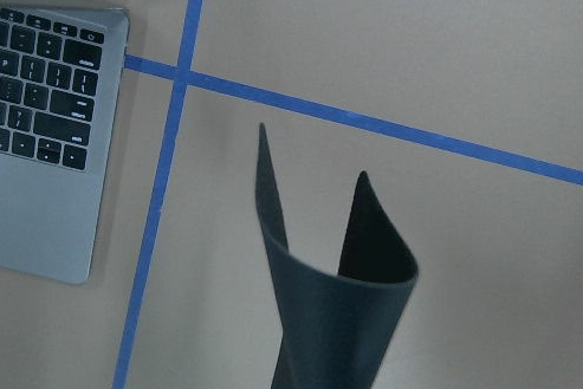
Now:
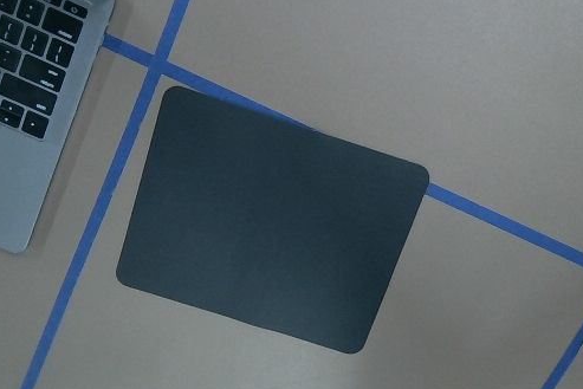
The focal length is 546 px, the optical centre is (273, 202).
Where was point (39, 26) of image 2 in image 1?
[60, 60]
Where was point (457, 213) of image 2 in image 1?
[512, 171]
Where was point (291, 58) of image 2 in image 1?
[314, 44]
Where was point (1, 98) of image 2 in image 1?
[38, 137]
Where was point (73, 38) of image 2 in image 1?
[95, 65]
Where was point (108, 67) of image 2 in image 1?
[134, 88]
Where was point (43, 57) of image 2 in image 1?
[69, 89]
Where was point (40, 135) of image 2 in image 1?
[81, 166]
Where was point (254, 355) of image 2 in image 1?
hidden
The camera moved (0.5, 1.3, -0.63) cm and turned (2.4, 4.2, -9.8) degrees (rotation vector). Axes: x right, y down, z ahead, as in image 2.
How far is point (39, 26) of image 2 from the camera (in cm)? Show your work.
Same point in image 1: (60, 60)
Lens distortion: small
Without the rotation = (60, 60) rotated by (-2.4, -4.2, 9.8) degrees = (42, 42)
Parallax in y = 42 − 26 = 16 px
Pixels from centre = 42 − 202 = -160 px
Depth = (focal length × move down − pixels from centre × move ahead) ÷ parallax = (546 × 1.3 − (-160) × (-0.63)) ÷ 16 = (709.8 − 100.8) ÷ 16 = 609 ÷ 16 = 38.1 cm
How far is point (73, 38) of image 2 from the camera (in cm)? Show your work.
Same point in image 1: (95, 65)
Lens distortion: small
Without the rotation = (95, 65) rotated by (-2.4, -4.2, 9.8) degrees = (77, 54)
Parallax in y = 54 − 38 = 16 px
Pixels from centre = 54 − 202 = -148 px
Depth = (focal length × move down − pixels from centre × move ahead) ÷ parallax = (546 × 1.3 − (-148) × (-0.63)) ÷ 16 = (709.8 − 93.24) ÷ 16 = 616.56 ÷ 16 = 38.5 cm
